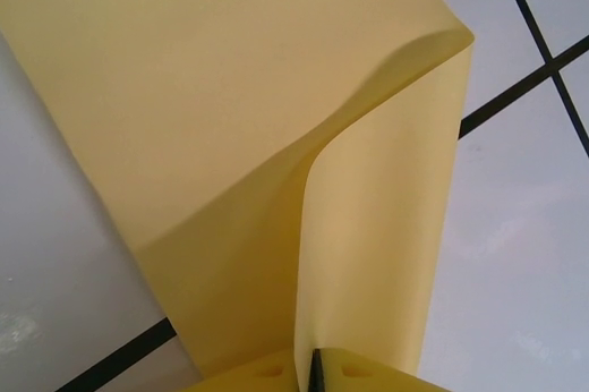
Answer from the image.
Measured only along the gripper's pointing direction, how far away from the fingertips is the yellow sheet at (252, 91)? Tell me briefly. Around 2.7 cm forward.
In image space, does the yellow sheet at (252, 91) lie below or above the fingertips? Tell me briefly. In the frame, the yellow sheet at (252, 91) is above the fingertips.
